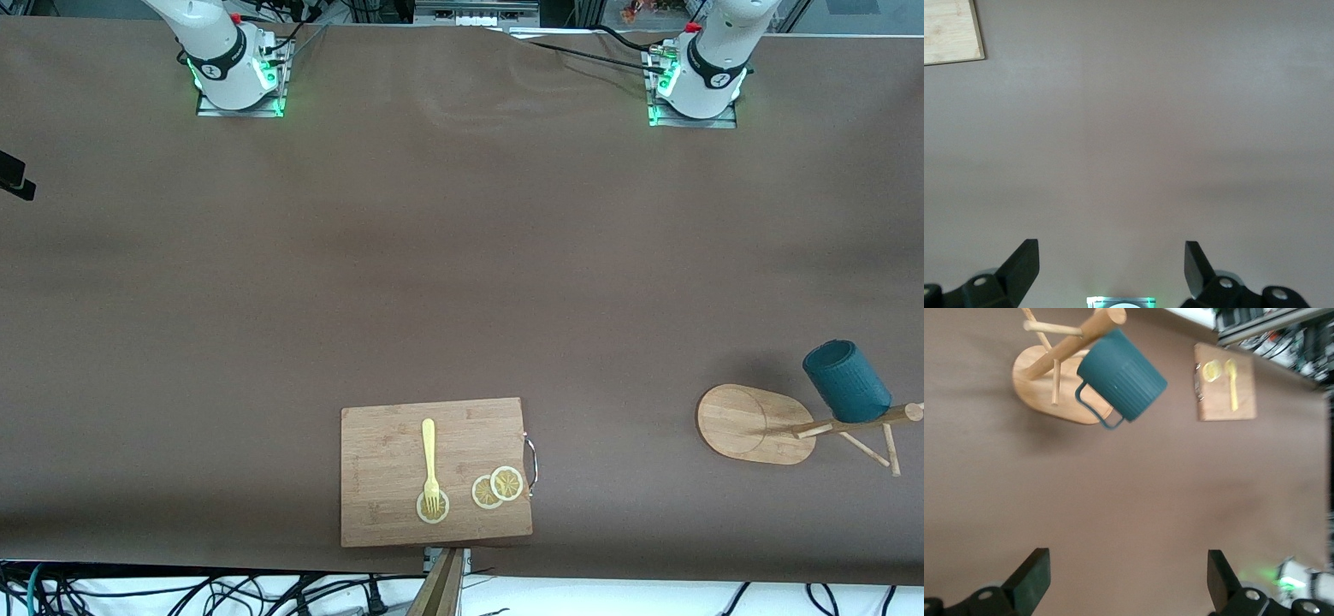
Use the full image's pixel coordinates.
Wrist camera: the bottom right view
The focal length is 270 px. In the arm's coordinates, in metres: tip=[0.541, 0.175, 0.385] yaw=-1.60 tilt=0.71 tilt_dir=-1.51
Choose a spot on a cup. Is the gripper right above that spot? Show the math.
Cup: at (1124, 382)
Spot straight below the gripper: (995, 487)
Error right in the picture ≈ 0.099 m
Error up in the picture ≈ 0.146 m
Picture right, in the arm's axes = (cos(yaw), sin(yaw)) = (cos(-1.60), sin(-1.60)) = (-0.029, -1.000)
Picture up, in the arm's axes = (-sin(yaw), cos(yaw)) = (1.000, -0.029)
Move = error right * picture right + error up * picture up = 0.099 * (-0.029, -1.000) + 0.146 * (1.000, -0.029) = (0.143, -0.103) m
Target = tip + move = (0.541, 0.175) + (0.143, -0.103) = (0.684, 0.072) m
Length of the move = sqrt(0.143^2 + (-0.103)^2) = 0.176 m
Lined up (within 0.02 m)? 0.176 >= 0.02, so no
